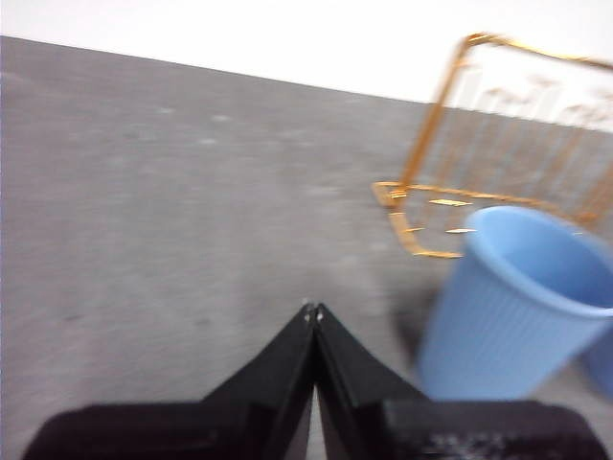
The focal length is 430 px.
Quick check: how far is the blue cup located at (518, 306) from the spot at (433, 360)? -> approx. 7.8 centimetres
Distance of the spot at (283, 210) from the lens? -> approx. 39.6 centimetres
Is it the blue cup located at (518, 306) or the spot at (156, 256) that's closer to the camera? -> the blue cup located at (518, 306)
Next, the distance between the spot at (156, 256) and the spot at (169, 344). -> approx. 7.9 centimetres
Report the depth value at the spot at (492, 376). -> approx. 22.8 centimetres
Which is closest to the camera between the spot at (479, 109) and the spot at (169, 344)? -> the spot at (169, 344)
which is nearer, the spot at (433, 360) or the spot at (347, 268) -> the spot at (433, 360)
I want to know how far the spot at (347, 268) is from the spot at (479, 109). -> approx. 63.0 centimetres
